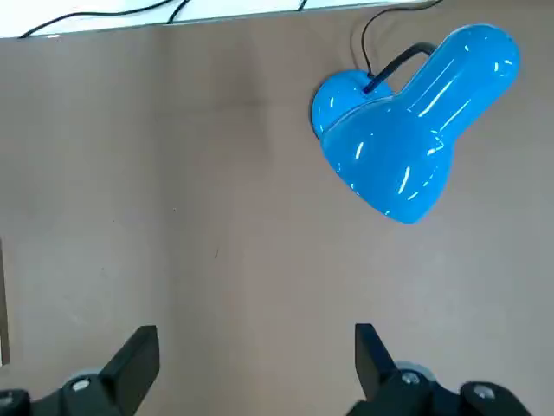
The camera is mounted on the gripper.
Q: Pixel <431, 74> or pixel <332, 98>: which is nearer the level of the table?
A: pixel <332, 98>
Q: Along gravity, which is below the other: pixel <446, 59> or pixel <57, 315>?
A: pixel <57, 315>
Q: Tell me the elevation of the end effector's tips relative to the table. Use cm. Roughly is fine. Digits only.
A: 40
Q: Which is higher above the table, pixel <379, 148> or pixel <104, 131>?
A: pixel <379, 148>
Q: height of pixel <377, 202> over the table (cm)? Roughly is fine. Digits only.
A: 33
